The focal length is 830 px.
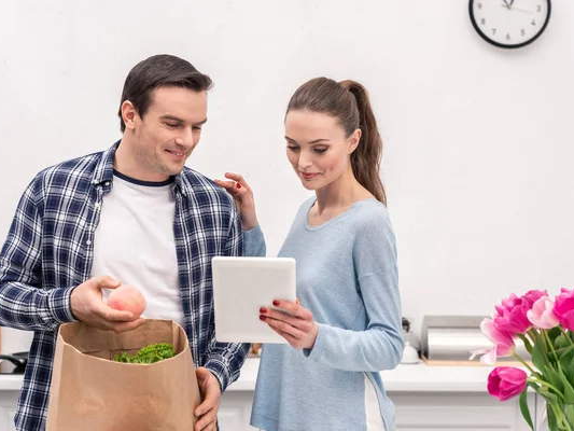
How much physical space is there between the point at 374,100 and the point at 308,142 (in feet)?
4.83

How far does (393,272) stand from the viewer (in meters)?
1.65

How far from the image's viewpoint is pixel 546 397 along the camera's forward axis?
1.41 metres

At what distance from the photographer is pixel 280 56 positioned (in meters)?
3.07

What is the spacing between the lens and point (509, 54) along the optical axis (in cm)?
311

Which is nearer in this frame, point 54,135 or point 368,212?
point 368,212

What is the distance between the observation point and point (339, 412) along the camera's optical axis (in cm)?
165

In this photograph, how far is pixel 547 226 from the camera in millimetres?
3147

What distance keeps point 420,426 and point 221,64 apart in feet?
4.77

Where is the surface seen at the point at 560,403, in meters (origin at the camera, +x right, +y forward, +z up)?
(0.46, 1.40, -0.31)

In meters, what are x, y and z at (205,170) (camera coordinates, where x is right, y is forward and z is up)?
(-0.30, 3.07, 0.17)

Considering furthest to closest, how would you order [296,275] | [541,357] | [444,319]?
[444,319] > [296,275] > [541,357]

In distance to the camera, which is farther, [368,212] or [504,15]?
[504,15]

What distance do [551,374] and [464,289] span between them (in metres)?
1.75

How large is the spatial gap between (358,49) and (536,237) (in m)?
0.98

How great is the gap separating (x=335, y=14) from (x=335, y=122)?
1469mm

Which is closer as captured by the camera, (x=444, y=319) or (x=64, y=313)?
(x=64, y=313)

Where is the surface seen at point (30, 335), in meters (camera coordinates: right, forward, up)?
(-0.93, 2.99, -0.43)

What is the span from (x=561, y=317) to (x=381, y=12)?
196 centimetres

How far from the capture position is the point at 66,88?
3026mm

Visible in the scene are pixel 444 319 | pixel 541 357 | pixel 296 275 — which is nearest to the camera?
pixel 541 357

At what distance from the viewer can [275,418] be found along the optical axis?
1.73 meters

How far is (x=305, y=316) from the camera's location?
150 cm
